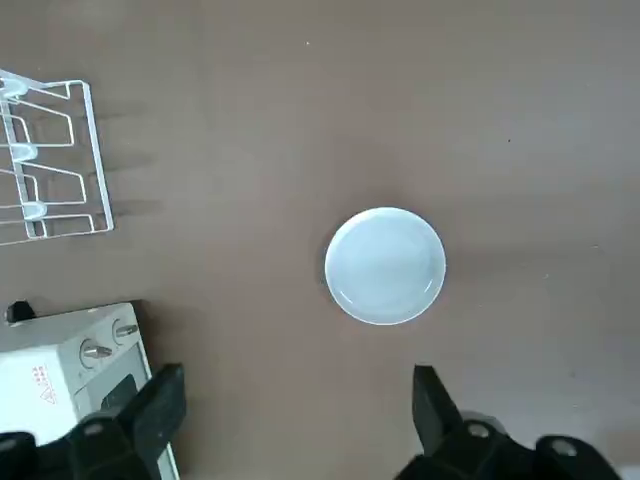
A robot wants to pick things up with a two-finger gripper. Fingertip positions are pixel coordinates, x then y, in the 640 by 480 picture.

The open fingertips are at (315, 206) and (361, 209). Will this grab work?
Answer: No

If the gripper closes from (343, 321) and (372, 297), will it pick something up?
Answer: Yes

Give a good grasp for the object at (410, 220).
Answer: [[314, 251], [359, 251]]

